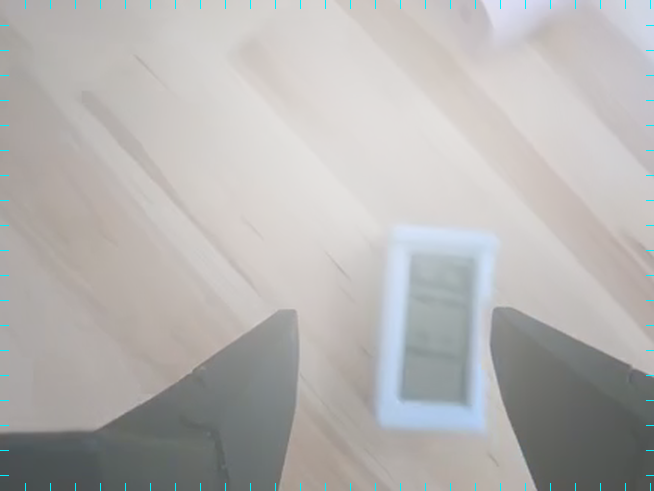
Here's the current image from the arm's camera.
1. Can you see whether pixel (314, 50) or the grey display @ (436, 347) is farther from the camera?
pixel (314, 50)
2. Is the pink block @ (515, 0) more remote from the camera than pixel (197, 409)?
yes
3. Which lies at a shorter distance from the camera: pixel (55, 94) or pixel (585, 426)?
pixel (585, 426)
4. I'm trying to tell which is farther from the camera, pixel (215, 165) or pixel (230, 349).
pixel (215, 165)
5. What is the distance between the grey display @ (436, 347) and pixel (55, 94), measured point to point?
15.1 centimeters
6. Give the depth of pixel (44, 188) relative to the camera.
16.7 centimeters
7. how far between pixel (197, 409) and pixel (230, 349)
2.1 centimeters
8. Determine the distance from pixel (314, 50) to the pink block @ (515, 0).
6.8 centimeters
